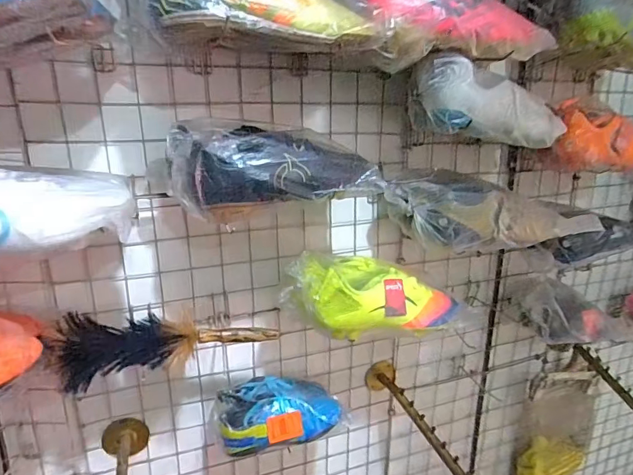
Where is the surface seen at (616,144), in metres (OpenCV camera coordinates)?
(0.517, -0.161, 0.735)

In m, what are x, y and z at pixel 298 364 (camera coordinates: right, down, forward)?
(-0.034, 0.245, 0.820)

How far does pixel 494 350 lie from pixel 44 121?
3.275 feet

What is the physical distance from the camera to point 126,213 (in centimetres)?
46.7

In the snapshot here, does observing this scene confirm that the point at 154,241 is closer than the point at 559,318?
Yes

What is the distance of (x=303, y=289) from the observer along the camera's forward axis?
2.075ft

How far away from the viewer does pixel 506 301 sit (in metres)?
0.961

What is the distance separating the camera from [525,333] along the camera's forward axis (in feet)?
3.287

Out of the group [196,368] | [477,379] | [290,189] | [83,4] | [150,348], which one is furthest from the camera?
[477,379]

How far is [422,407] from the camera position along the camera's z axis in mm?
956

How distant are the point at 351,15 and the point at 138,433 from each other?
29.33 inches

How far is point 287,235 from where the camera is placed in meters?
0.748

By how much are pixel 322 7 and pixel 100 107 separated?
0.340 meters

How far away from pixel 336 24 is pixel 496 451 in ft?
3.597

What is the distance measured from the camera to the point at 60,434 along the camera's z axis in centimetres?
69.0

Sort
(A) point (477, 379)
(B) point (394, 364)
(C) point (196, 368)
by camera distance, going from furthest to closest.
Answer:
1. (A) point (477, 379)
2. (B) point (394, 364)
3. (C) point (196, 368)

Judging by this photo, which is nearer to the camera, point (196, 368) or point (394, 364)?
point (196, 368)

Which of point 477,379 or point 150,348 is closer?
point 150,348

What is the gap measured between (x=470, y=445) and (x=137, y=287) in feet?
2.920

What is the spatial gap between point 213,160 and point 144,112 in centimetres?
19.0

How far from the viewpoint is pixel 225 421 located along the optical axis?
66.7 centimetres

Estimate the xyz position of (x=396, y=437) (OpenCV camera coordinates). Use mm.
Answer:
(184, 460, 979)

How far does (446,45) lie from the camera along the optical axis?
57.0 cm
